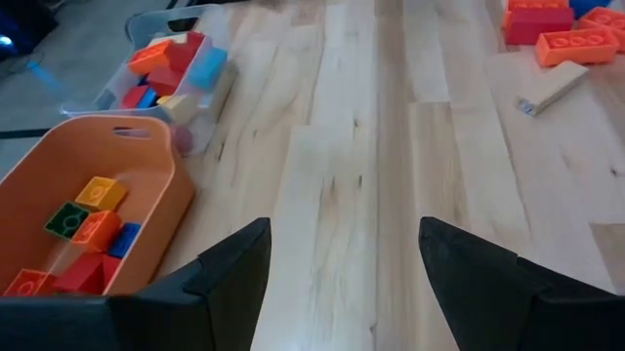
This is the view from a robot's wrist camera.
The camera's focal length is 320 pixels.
Question: If something were placed exactly halfway between the small red block at (532, 20) and the small orange-red block at (99, 229), would it appear to the left of the small red block at (532, 20)? Answer in JSON.
Answer: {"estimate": "yes"}

Question: A vertical line starts at the photo's centre and slides sideways. To cross the small red block at (532, 20) before reaching a side edge, which way should it slide, right or left? Answer in JSON.
Answer: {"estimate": "right"}

Question: If you read the photo like a line of English text, does the small orange-red block at (99, 229) come after or before the middle? Answer in JSON.
Answer: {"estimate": "before"}

